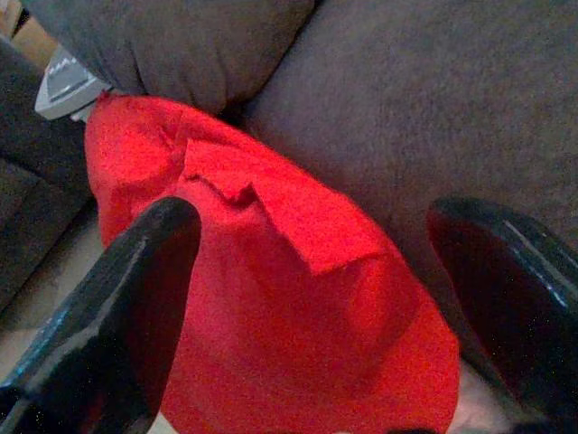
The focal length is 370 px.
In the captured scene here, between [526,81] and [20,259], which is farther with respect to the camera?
[20,259]

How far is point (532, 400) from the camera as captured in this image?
68 millimetres

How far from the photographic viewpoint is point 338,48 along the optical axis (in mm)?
227

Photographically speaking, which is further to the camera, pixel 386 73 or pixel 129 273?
pixel 386 73

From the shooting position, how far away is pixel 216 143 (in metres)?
0.219

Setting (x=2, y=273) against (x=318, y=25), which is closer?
(x=318, y=25)

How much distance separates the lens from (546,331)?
64mm

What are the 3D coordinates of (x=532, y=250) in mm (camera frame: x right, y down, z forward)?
(46, 7, 68)

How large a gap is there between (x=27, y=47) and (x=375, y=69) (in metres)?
0.907

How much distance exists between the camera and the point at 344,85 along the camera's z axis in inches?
8.58

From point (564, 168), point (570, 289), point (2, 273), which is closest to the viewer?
point (570, 289)

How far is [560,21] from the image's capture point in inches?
5.76

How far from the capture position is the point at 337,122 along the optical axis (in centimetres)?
21.3

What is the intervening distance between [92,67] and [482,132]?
27.7cm

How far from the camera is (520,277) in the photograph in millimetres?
69

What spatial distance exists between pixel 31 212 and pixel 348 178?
957mm

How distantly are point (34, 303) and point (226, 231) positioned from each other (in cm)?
110.1

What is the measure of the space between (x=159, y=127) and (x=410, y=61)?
163 millimetres

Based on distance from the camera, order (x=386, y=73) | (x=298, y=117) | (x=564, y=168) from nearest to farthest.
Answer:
(x=564, y=168) < (x=386, y=73) < (x=298, y=117)

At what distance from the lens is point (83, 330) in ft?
0.181

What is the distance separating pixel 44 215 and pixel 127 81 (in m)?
0.817

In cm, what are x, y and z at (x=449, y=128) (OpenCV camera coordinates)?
(7.2, -3.7, 16.4)

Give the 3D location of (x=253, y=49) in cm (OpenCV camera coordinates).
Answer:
(-2.5, -11.1, 24.9)
